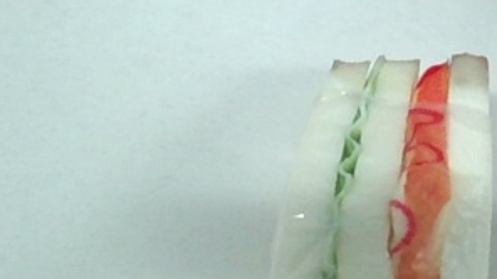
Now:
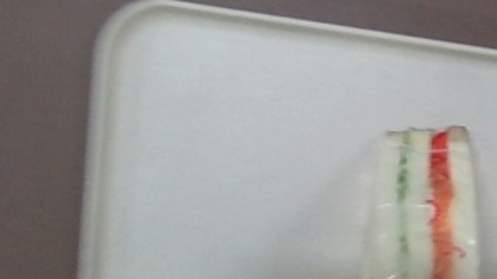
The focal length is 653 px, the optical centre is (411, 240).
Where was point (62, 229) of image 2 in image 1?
out of view
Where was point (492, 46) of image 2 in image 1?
out of view
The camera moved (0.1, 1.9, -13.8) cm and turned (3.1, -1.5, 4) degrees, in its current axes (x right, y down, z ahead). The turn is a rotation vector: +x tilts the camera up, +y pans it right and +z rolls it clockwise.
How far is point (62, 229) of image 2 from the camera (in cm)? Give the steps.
In image 1: out of view, so can't triangulate
Depth ≈ 35.9 cm
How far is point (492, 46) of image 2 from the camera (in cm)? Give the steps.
In image 1: out of view, so can't triangulate
Depth ≈ 35.9 cm
